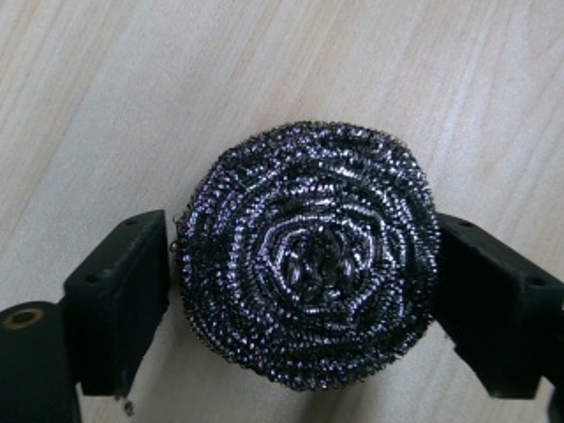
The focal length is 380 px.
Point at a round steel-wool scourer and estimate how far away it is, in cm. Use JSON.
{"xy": [307, 226], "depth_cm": 7.6}
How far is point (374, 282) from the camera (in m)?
0.08
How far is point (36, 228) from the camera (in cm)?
11.0
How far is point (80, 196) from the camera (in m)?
0.11
